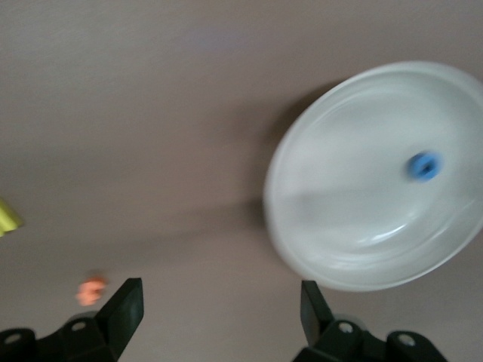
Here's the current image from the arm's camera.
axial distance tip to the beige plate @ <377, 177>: 10.0 cm.
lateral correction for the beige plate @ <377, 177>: Right.
